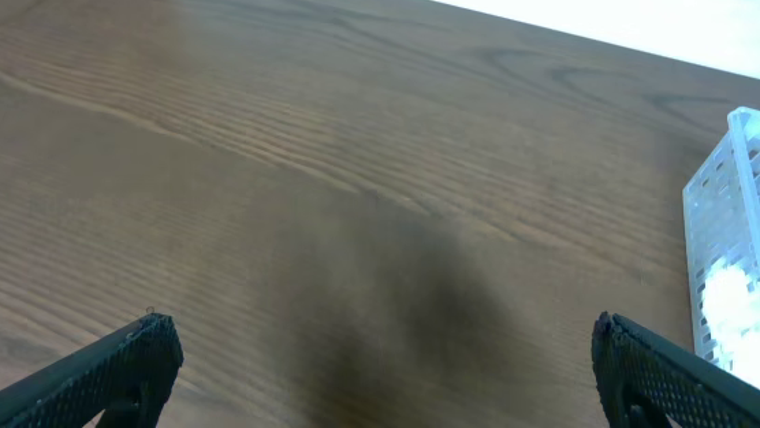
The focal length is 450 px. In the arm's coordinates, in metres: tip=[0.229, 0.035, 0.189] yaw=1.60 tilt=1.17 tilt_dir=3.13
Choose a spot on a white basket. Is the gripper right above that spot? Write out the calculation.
White basket: at (749, 190)
Where the gripper would land: below the picture
Offset right in the picture ≈ 0.261 m
Offset up in the picture ≈ 0.153 m
Picture right, in the arm's axes = (cos(yaw), sin(yaw)) = (cos(1.60), sin(1.60)) = (-0.029, 1.000)
Picture up, in the arm's axes = (-sin(yaw), cos(yaw)) = (-1.000, -0.029)
Move = offset right × picture right + offset up × picture up = 0.261 × (-0.029, 1.000) + 0.153 × (-1.000, -0.029) = (-0.161, 0.257) m
New position = tip + move = (0.229, 0.035) + (-0.161, 0.257) = (0.068, 0.292) m
Distance to move = √((-0.161)² + 0.257²) = 0.303 m
Lined up (within 0.02 m)? 0.303 ≥ 0.02, so no
